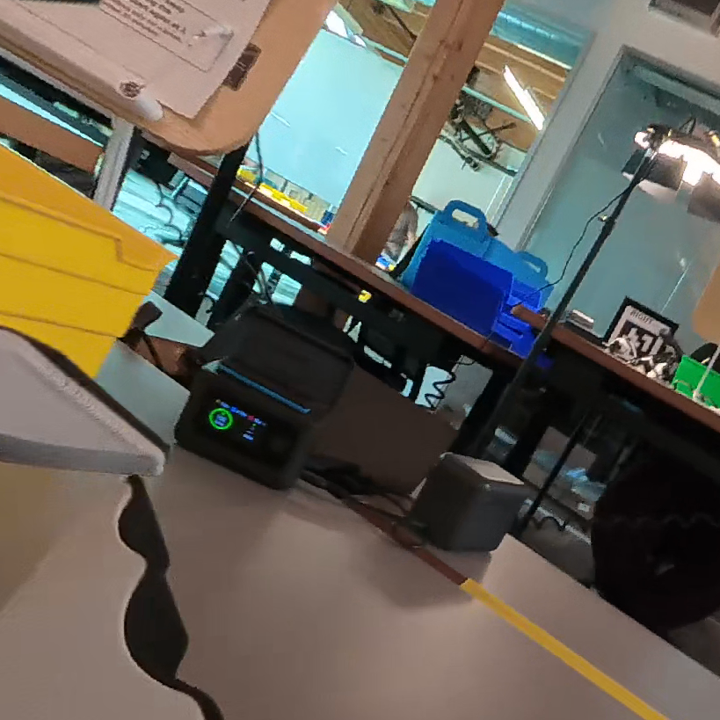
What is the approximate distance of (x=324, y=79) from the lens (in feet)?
16.65

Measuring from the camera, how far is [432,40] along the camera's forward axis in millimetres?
3100

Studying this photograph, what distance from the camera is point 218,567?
33.2cm

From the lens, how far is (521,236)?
4.21 metres

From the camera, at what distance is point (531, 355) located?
5.538 feet

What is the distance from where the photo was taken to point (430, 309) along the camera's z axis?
191.7cm

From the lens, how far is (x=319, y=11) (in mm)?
662

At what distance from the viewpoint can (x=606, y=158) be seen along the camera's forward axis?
13.647 feet
